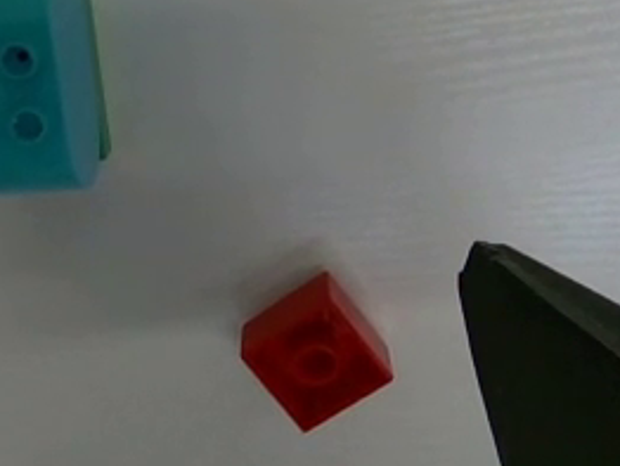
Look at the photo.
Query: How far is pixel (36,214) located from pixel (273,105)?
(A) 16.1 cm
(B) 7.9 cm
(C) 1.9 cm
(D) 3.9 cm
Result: B
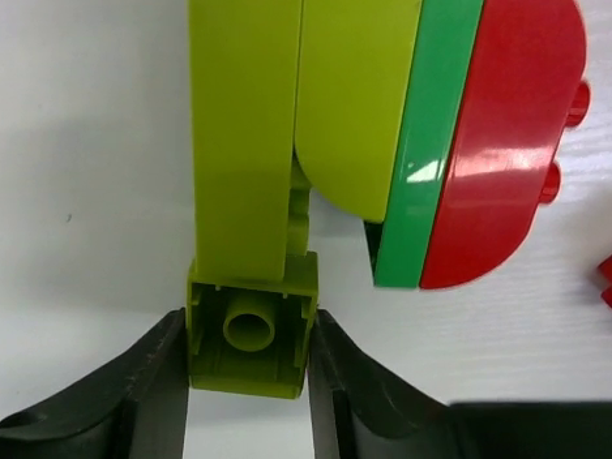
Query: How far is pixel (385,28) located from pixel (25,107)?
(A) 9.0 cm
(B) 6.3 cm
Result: A
